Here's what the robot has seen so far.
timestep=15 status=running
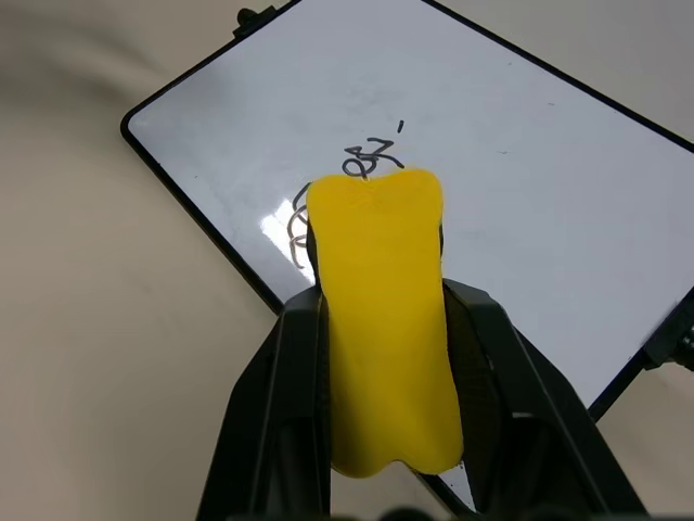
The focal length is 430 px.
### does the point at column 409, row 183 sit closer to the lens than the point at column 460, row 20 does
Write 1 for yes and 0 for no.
1

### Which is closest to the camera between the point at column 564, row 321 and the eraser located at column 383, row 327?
The eraser located at column 383, row 327.

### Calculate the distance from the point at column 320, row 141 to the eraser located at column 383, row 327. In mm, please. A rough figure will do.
149 millimetres.

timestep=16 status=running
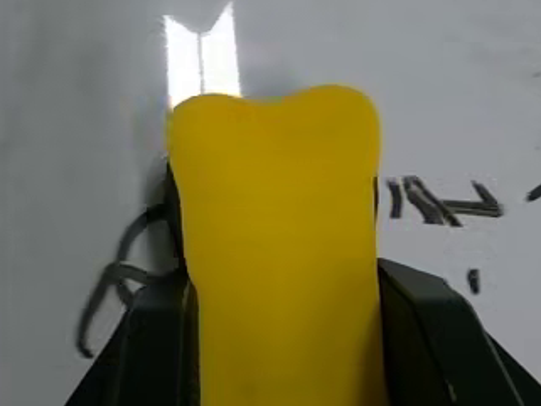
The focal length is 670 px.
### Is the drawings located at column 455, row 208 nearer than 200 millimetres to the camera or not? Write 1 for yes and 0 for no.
1

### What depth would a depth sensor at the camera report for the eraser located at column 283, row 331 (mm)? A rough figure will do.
88 millimetres.

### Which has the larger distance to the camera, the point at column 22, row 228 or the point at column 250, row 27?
The point at column 250, row 27.

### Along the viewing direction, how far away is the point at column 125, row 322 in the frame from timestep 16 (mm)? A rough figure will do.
81 millimetres.

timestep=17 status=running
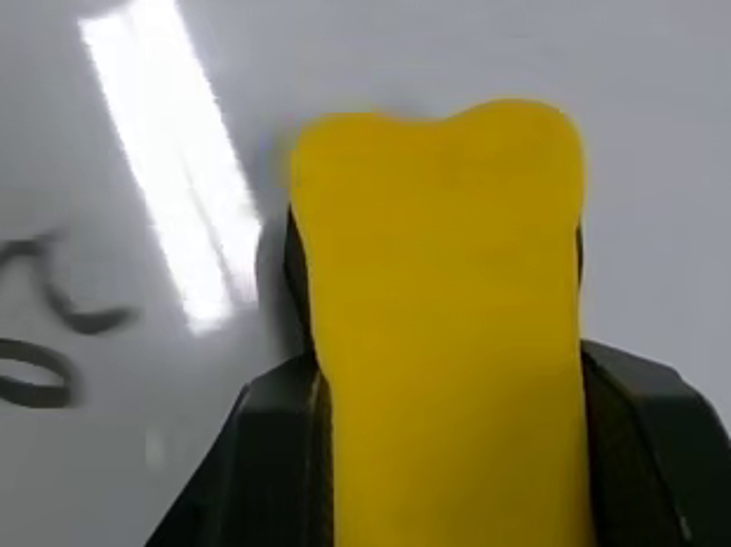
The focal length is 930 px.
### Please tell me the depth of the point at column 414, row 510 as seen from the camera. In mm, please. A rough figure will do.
84 millimetres.

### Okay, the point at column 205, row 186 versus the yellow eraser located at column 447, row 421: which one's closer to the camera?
The yellow eraser located at column 447, row 421.

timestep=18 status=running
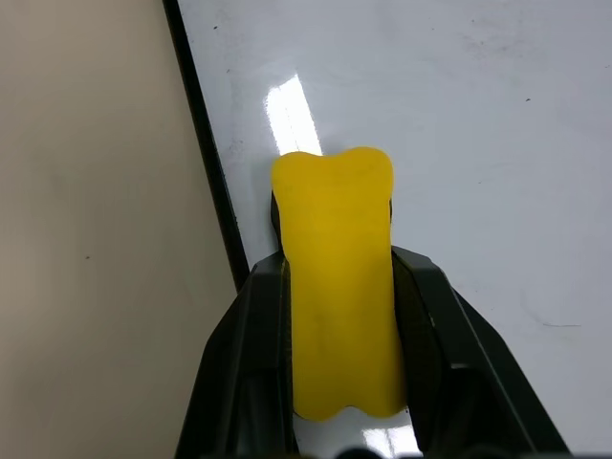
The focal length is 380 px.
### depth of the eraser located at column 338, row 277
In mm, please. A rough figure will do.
86 millimetres.

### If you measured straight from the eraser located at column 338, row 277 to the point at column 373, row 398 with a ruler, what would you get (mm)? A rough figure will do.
27 millimetres.

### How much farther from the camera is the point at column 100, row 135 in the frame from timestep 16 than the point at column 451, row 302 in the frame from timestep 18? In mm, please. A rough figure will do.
35 millimetres.

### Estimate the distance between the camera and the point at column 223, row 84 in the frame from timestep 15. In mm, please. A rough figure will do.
238 millimetres.

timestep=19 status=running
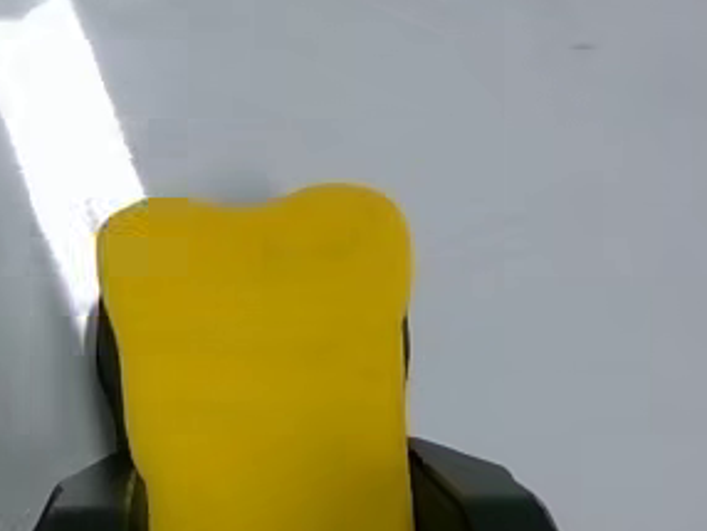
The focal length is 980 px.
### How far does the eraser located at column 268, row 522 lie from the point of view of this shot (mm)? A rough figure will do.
84 millimetres.

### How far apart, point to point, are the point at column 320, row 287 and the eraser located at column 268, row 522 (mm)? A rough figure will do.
24 millimetres.

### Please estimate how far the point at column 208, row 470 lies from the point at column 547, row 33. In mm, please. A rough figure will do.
85 millimetres.

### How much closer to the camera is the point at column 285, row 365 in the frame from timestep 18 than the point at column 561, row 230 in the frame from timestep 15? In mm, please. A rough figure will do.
115 millimetres.

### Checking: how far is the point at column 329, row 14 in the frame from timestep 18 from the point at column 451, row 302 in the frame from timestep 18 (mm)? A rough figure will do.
95 millimetres.

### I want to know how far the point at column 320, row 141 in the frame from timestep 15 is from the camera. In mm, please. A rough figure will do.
215 millimetres.

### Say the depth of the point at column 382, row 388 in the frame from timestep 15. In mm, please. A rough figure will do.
83 millimetres.

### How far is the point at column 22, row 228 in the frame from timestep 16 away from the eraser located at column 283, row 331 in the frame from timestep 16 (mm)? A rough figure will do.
43 millimetres.

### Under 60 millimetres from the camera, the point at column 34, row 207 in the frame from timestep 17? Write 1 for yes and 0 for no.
0

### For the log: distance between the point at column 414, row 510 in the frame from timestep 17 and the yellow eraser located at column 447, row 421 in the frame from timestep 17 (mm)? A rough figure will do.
9 millimetres.

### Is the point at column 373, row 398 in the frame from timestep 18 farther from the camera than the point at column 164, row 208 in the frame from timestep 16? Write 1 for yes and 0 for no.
0

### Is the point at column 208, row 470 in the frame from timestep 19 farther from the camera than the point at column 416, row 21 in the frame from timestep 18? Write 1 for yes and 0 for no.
0

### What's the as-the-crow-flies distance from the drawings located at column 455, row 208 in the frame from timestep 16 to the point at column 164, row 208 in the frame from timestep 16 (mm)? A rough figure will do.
53 millimetres.

